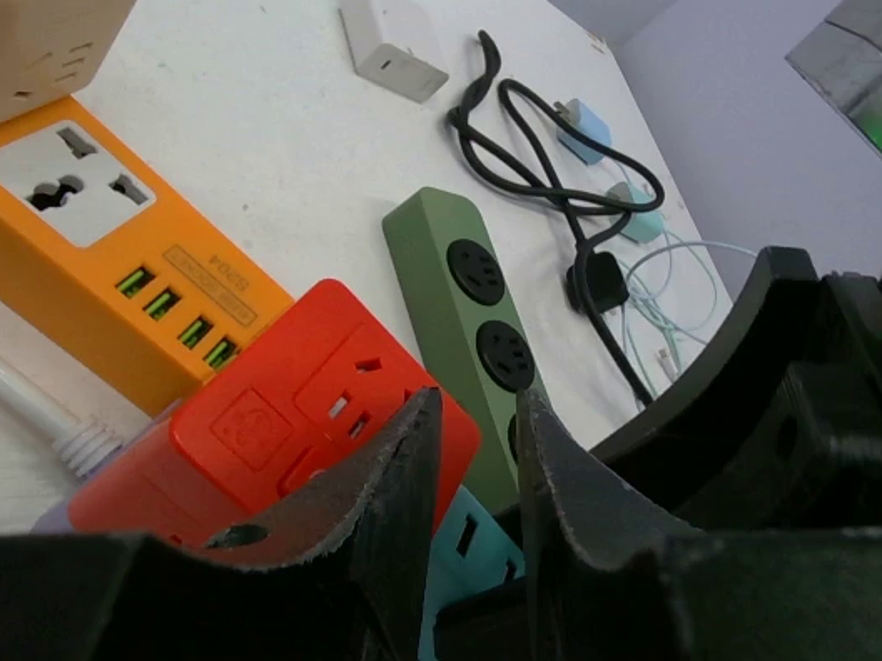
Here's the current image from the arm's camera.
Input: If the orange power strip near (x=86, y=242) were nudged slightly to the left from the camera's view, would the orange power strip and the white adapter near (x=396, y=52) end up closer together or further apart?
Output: further apart
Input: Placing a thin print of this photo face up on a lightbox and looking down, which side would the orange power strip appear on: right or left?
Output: left
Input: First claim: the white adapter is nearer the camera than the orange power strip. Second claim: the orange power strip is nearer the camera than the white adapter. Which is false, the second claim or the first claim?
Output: the first claim
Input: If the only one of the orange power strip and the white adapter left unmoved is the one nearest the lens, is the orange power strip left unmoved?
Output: yes
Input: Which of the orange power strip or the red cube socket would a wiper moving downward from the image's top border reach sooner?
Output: the orange power strip
